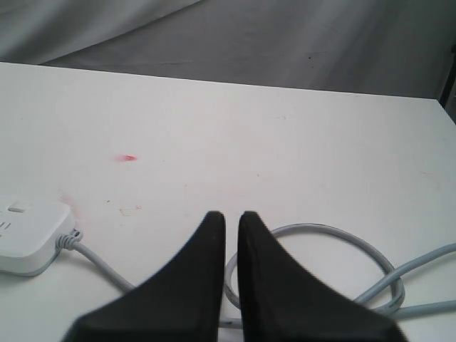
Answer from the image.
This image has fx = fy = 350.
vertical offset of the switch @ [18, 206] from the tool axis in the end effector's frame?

down 3.5 in

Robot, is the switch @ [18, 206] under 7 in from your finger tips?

no

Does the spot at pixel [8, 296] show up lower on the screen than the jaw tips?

yes

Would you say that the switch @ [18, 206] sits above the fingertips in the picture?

yes

